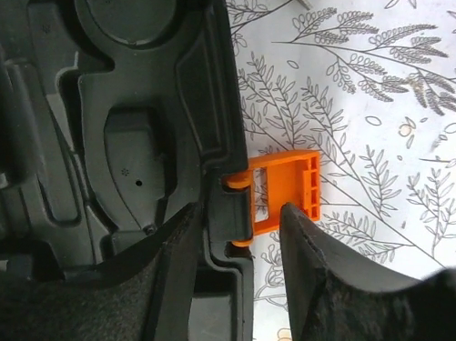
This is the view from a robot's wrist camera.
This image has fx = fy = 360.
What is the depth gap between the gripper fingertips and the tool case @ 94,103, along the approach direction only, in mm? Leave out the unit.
35
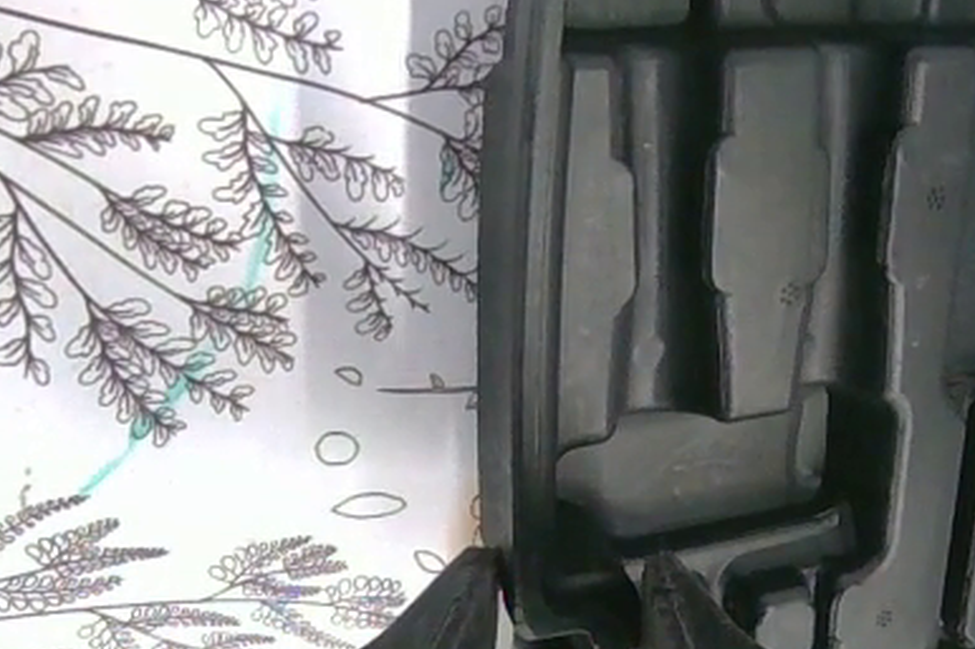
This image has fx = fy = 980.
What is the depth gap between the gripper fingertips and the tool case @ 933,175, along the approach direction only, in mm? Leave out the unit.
44
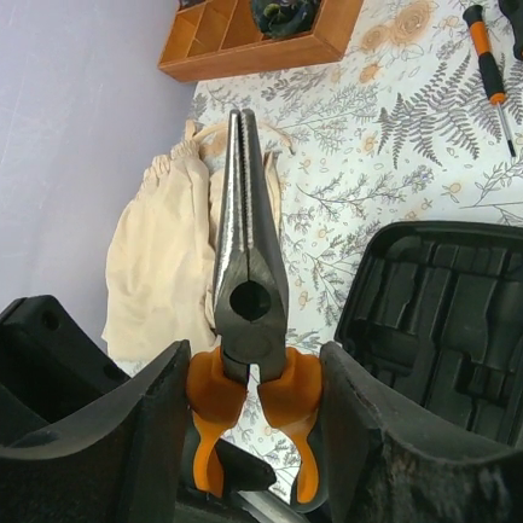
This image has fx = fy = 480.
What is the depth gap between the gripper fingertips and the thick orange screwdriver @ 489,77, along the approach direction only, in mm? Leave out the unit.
283
